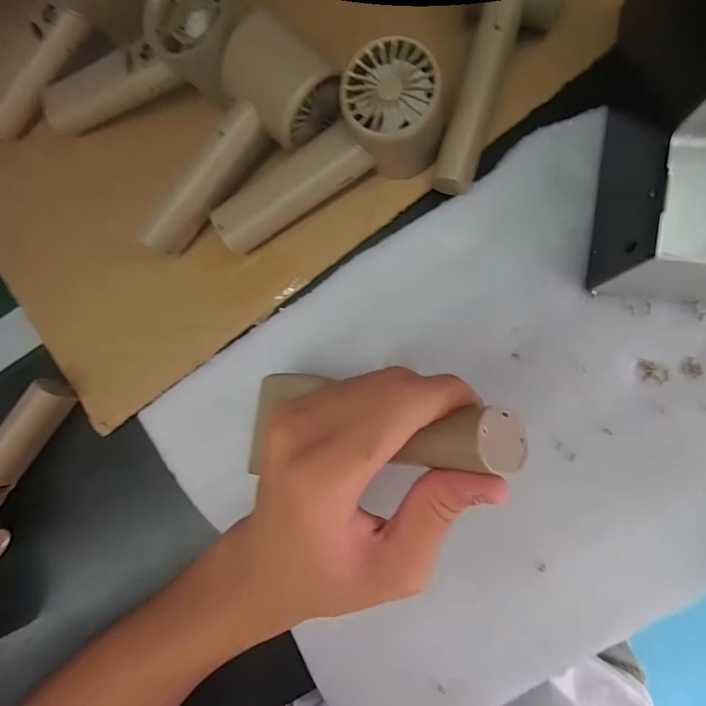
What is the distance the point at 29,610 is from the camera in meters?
0.314

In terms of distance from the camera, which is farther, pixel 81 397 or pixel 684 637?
pixel 684 637

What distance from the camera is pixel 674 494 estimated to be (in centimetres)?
24.5

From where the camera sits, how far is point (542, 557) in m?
0.253

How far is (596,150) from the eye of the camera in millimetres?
262

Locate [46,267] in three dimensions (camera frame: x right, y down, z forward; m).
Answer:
(-0.239, -0.067, 0.332)

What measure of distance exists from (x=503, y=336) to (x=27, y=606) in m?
0.391

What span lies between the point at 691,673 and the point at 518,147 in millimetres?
1264

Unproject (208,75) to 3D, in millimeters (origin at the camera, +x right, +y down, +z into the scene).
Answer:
(-87, -167, 257)

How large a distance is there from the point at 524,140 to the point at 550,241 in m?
0.070

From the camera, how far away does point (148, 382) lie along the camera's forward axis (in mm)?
302

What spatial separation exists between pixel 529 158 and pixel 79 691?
15.54 inches

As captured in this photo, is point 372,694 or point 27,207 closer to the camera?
point 372,694

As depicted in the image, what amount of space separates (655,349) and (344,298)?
19.0 cm

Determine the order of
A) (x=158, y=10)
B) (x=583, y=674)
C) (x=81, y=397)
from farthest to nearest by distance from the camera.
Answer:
(x=583, y=674)
(x=81, y=397)
(x=158, y=10)

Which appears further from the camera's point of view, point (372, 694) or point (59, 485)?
point (59, 485)

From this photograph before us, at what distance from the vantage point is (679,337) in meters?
0.250

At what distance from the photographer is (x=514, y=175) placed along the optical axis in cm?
27.0

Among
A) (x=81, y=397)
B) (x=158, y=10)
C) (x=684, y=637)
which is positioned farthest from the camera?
(x=684, y=637)

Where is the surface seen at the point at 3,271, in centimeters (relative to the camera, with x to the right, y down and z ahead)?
(-26.2, -6.1, 31.9)

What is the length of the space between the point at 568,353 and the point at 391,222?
138mm

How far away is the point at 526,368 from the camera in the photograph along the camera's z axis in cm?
26.2

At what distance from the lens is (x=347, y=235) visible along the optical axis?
286 mm
